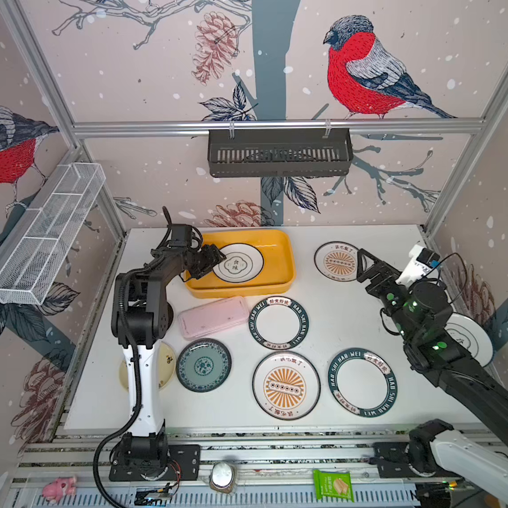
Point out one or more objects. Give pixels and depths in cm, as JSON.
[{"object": "large green rim plate", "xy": [362, 381], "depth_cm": 86.1}, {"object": "teal patterned plate", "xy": [203, 365], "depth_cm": 89.3}, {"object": "white wire mesh shelf", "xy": [26, 279], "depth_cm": 70.3}, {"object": "large orange sunburst plate", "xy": [286, 386], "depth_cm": 85.2}, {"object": "green snack packet", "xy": [335, 485], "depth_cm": 70.3}, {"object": "small green rim plate", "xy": [277, 322], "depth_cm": 97.4}]
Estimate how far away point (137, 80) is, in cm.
86.9
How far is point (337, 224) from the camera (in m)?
1.23
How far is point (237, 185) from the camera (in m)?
1.13
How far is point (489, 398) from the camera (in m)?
0.49
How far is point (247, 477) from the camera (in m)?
0.73
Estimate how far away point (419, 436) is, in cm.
66.3
